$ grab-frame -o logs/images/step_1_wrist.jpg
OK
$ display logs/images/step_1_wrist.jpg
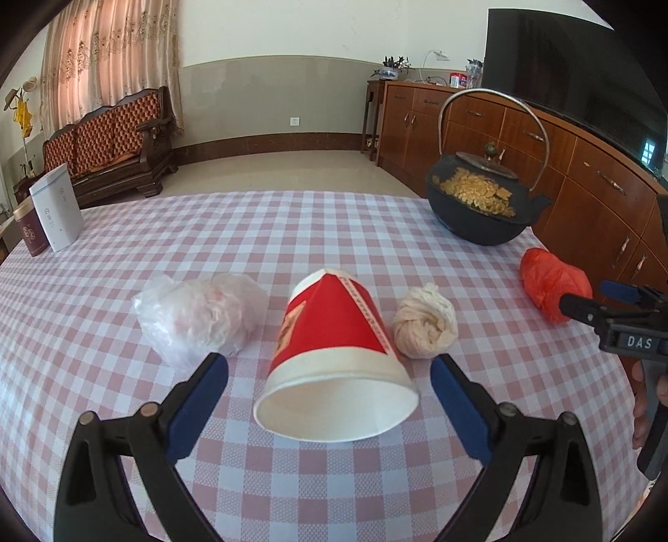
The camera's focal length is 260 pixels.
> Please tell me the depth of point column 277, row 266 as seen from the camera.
22.6 centimetres.
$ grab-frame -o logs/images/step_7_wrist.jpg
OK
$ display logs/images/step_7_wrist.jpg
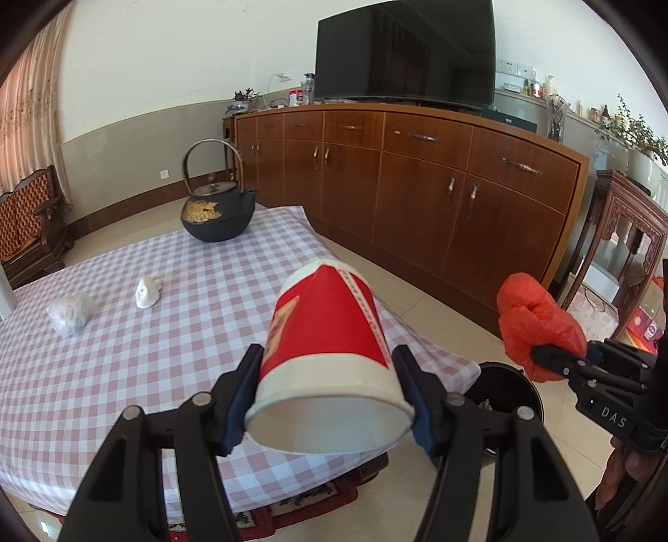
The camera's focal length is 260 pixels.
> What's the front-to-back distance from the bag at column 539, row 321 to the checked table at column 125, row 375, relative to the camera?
7.2 centimetres.
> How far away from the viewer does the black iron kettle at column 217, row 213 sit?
39.0 centimetres.
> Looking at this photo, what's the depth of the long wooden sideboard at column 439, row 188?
82.2 centimetres.
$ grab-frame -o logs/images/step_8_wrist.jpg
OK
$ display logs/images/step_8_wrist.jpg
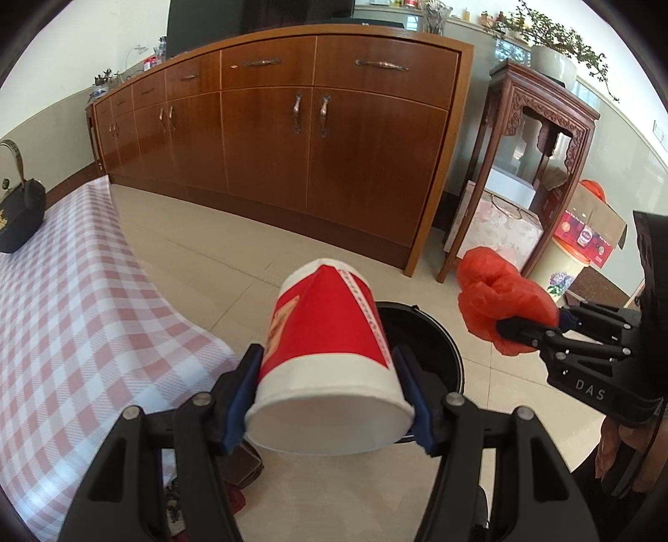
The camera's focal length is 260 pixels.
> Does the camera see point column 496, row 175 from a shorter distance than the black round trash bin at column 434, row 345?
No.
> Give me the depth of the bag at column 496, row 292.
14.6 centimetres.
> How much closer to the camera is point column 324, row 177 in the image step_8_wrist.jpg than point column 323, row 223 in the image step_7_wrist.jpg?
66.9 centimetres.
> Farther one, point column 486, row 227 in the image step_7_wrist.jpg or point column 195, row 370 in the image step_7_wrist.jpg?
Point column 486, row 227 in the image step_7_wrist.jpg.
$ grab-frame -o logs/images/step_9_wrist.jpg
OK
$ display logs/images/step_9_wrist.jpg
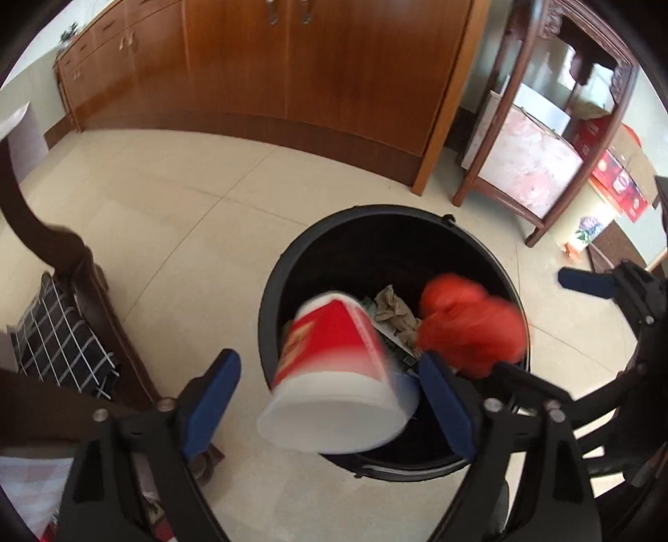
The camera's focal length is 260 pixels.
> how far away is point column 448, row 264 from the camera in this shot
26.2 centimetres.
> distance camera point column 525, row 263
55.2 centimetres.
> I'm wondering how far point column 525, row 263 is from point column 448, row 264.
50.8 centimetres.
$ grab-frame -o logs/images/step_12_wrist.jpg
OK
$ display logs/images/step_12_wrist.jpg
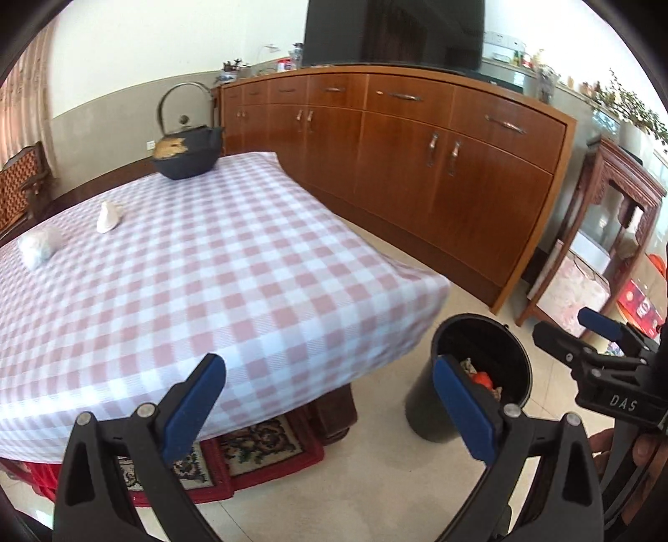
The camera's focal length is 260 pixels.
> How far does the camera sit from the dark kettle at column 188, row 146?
34.3 centimetres.
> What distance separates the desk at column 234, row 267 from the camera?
20.6 centimetres.
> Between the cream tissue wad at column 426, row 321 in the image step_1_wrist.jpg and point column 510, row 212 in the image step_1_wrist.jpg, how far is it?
17.7 centimetres.
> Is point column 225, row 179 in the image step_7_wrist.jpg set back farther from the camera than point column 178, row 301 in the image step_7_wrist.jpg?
Yes.
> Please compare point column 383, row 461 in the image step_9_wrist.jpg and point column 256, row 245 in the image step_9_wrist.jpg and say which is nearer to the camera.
Point column 383, row 461 in the image step_9_wrist.jpg.
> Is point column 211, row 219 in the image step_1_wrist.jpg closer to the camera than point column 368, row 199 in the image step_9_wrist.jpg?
Yes.
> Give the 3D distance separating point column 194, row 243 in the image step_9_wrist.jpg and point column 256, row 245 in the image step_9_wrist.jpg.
14.3 centimetres.
